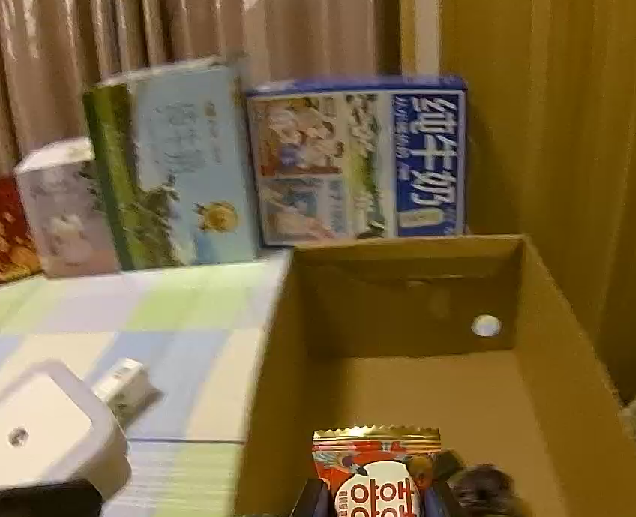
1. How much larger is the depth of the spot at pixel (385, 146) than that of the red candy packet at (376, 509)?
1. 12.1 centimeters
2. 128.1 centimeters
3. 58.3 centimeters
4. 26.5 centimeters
3.
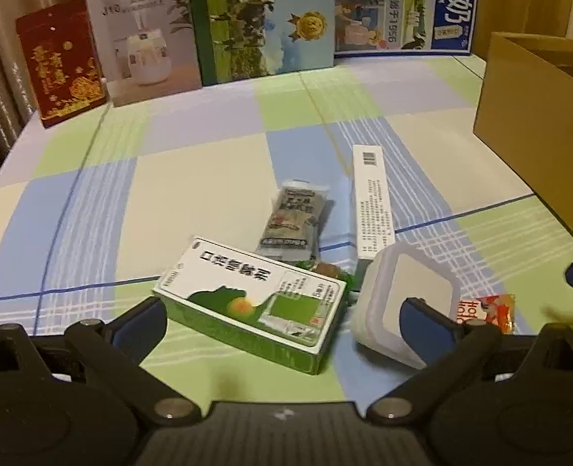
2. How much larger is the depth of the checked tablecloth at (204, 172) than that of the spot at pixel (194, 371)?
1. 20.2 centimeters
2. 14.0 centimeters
2.
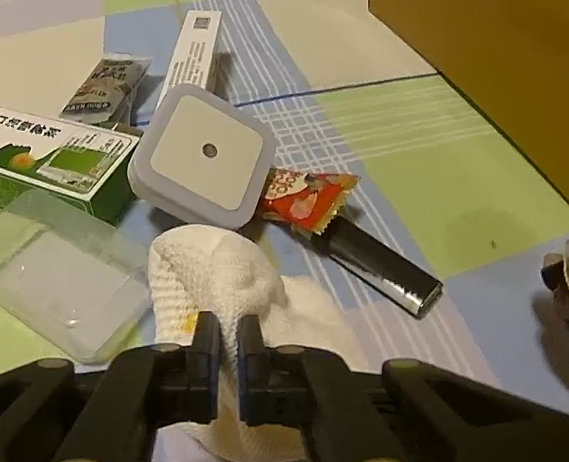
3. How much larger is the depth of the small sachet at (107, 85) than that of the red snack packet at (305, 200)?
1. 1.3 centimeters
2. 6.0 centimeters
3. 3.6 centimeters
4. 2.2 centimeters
2.
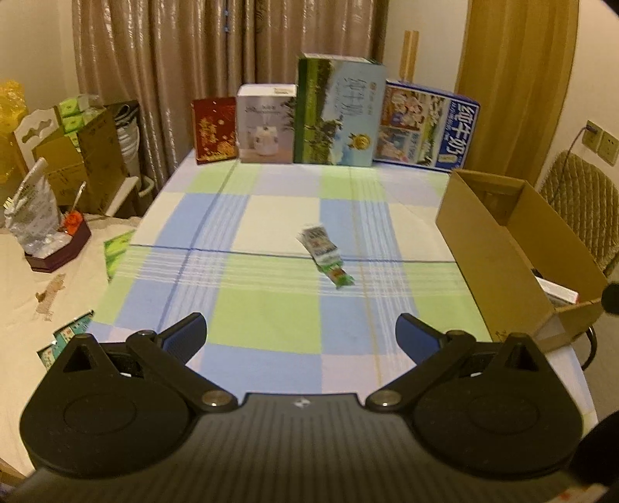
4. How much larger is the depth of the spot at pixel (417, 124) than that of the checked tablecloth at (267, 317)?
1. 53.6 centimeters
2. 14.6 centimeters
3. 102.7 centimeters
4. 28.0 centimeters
4.
